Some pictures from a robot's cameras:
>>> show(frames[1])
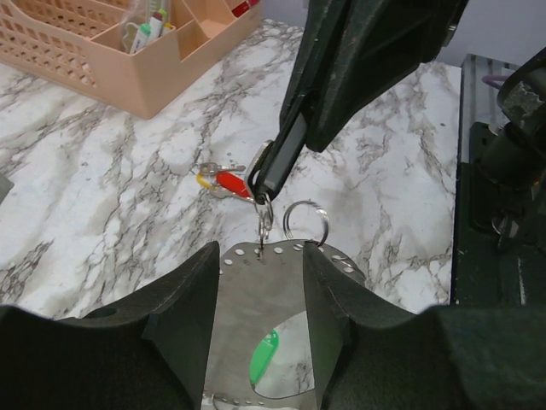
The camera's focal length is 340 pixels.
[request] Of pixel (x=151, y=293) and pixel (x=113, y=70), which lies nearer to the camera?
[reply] Pixel (x=151, y=293).
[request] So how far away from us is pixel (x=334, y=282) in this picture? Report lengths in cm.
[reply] 9.8 centimetres.
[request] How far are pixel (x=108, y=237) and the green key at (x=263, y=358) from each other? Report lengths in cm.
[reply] 19.0 centimetres.
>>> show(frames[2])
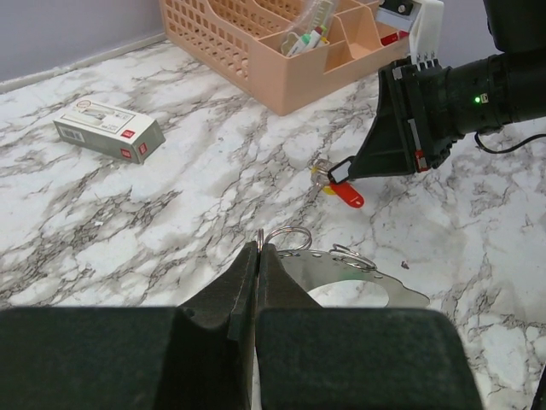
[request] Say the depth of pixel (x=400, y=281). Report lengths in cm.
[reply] 32.8 centimetres.
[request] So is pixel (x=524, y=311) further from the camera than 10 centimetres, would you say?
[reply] Yep.
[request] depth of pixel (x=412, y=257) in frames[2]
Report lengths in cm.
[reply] 34.8 centimetres.
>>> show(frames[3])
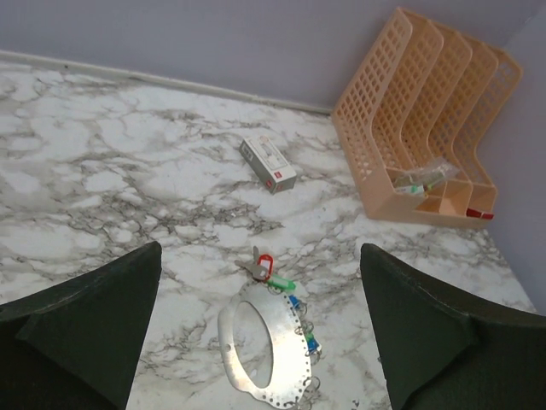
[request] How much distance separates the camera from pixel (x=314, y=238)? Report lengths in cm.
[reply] 59.1 centimetres.
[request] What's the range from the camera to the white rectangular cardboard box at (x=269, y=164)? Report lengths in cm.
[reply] 60.6 centimetres.
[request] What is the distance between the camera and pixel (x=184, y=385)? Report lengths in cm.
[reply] 38.8 centimetres.
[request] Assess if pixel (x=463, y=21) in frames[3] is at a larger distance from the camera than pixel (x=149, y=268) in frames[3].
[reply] Yep.
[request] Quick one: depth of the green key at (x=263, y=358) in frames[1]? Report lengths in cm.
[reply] 26.4 centimetres.
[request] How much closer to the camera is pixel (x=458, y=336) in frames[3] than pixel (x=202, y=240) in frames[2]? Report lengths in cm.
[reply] 27.1 centimetres.
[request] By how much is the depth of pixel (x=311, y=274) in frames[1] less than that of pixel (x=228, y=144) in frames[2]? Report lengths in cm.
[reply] 32.2 centimetres.
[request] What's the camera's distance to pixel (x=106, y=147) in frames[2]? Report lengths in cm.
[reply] 39.9 centimetres.
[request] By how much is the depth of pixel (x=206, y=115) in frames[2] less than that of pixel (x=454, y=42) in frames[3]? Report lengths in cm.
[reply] 22.5 centimetres.
